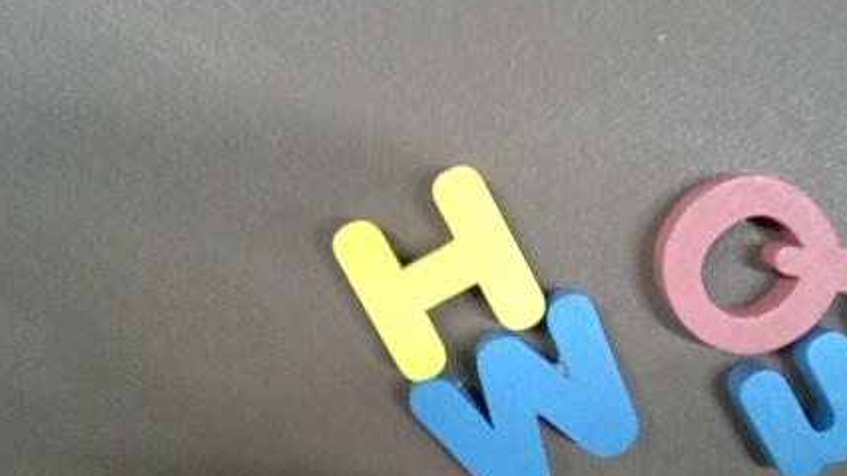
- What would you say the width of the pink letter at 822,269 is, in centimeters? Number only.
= 3.2
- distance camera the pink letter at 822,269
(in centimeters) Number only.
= 14.0
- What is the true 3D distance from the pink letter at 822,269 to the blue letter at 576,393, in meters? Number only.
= 0.050
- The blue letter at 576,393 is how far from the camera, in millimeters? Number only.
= 142
